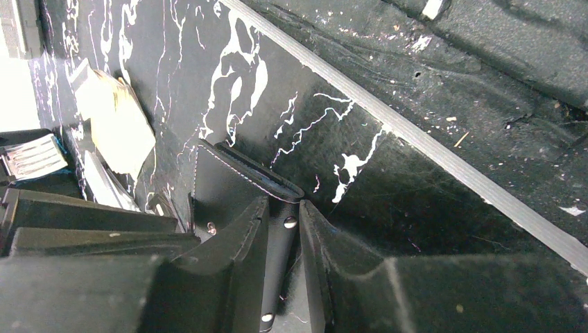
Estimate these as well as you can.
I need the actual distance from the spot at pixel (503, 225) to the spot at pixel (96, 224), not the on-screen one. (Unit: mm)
188 mm.
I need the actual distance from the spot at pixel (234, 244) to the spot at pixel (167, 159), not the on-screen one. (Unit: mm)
183 mm.
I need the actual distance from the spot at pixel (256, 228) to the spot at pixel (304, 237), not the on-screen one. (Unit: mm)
33 mm.
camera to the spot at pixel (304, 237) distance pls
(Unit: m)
0.129 m.
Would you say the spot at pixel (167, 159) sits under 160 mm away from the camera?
No.
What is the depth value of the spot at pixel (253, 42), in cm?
14.7 cm.
